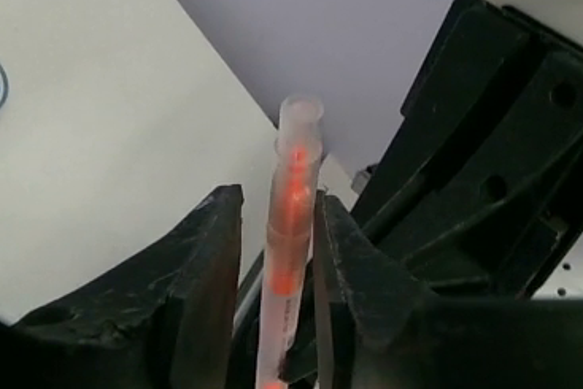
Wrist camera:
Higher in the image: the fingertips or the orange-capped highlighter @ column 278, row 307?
the fingertips
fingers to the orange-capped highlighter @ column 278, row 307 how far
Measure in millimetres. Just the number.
35
